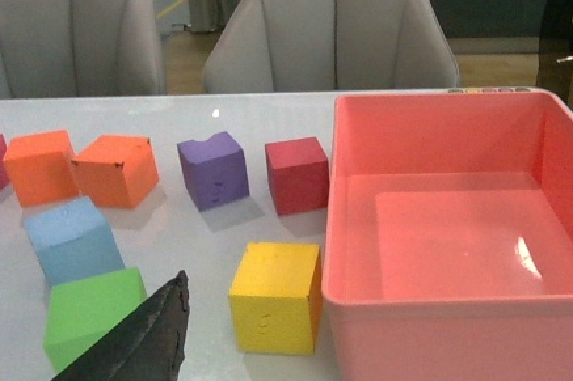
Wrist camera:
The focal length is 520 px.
pink bin position in the image = x=477, y=350
